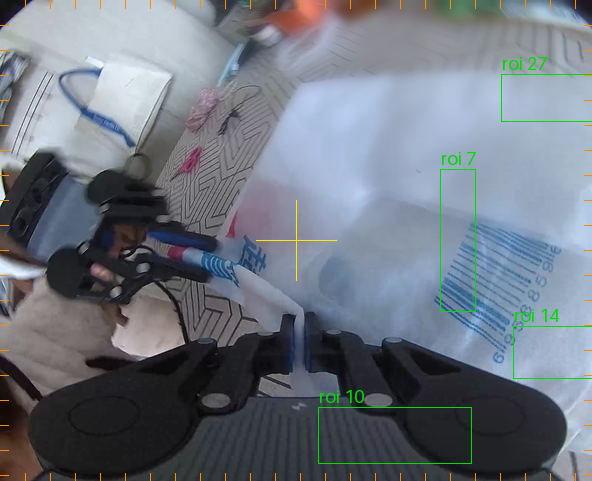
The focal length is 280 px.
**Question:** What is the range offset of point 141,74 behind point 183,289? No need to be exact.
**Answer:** Roughly 30 centimetres

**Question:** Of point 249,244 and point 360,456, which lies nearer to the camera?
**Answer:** Point 360,456

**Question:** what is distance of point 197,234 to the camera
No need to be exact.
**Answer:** Roughly 22 centimetres

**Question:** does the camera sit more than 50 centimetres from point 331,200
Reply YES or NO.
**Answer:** NO

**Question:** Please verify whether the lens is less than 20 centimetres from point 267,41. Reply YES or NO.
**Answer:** NO

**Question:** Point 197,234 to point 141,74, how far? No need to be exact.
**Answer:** Roughly 86 centimetres

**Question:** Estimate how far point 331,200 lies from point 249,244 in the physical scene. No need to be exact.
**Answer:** Roughly 8 centimetres

